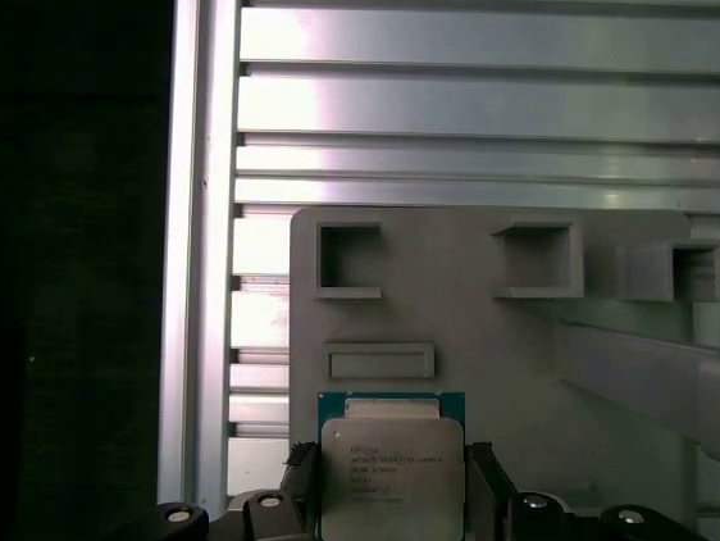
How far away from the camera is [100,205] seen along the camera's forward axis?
110.5 centimetres

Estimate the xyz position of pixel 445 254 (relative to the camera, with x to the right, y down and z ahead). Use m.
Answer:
(0.046, -0.009, 0.272)

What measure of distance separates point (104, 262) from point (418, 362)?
103.0 cm

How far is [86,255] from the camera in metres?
1.105

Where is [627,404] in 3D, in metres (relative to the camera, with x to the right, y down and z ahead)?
(0.107, 0.054, 0.203)

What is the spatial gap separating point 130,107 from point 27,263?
0.411 m

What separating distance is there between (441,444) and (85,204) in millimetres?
1159

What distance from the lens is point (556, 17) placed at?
281 mm

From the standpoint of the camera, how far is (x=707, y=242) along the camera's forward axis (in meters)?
0.234

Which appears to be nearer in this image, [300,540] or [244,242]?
[300,540]

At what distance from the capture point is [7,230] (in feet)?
3.637

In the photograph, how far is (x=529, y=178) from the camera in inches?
11.04

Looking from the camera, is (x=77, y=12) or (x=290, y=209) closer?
(x=290, y=209)

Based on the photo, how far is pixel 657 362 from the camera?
179 millimetres

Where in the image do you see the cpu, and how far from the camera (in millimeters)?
(390, 477), 151 millimeters

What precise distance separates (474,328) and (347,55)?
166 mm

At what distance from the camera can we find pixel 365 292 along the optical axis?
0.233 metres

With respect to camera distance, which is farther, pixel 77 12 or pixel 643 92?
pixel 77 12
